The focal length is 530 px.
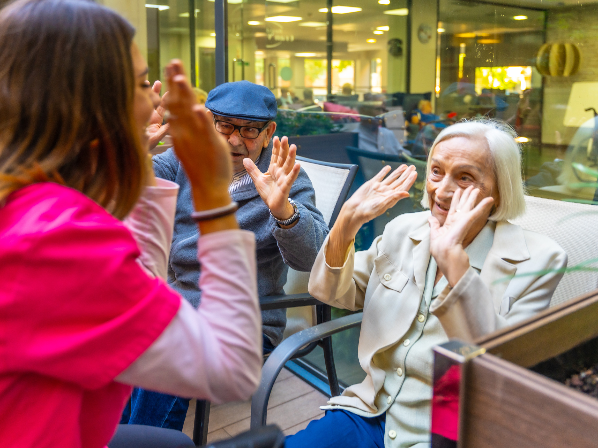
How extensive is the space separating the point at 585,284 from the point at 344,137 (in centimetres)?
174

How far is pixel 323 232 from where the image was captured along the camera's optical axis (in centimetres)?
206

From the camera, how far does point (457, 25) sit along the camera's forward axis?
2263 millimetres

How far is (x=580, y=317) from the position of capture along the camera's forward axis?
2.54ft

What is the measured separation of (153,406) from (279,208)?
84 cm

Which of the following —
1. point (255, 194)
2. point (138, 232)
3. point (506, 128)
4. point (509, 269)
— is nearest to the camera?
point (138, 232)

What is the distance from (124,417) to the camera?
2.04 meters

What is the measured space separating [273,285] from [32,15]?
152 centimetres

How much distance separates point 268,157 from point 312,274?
785 millimetres

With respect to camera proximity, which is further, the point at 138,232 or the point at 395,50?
the point at 395,50

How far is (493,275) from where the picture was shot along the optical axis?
1.41m

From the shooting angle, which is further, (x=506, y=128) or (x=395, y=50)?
(x=395, y=50)

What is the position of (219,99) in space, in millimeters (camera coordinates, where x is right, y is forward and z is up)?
(-324, 2175, 511)

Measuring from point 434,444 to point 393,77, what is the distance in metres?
2.14

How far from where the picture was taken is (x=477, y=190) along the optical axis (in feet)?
4.43

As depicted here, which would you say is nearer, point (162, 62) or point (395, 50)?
point (395, 50)

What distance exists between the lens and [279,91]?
11.2 ft

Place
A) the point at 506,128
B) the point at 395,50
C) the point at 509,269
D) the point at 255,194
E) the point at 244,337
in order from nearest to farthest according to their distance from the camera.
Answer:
the point at 244,337, the point at 509,269, the point at 506,128, the point at 255,194, the point at 395,50

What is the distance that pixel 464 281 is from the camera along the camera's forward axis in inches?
44.4

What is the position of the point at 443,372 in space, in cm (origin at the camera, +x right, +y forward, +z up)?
(19, 69, -19)

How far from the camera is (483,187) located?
1551 millimetres

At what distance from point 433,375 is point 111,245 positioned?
47 centimetres

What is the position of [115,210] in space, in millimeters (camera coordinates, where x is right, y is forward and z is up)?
(-297, 863, 22)
